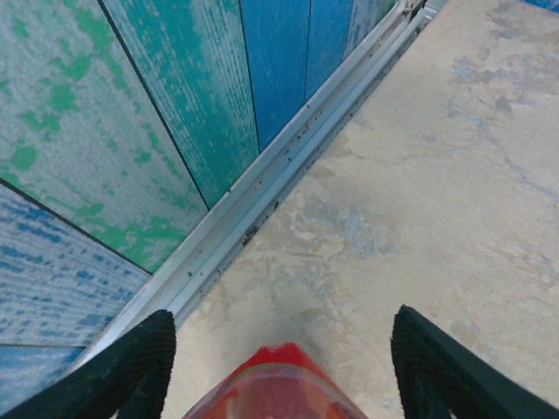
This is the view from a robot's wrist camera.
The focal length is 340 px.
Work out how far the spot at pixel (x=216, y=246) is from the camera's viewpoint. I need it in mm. Close to 299 mm.
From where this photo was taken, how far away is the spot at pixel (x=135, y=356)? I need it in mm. Estimated at 73 mm.
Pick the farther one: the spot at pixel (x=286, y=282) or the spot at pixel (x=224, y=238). The spot at pixel (x=224, y=238) is further away.
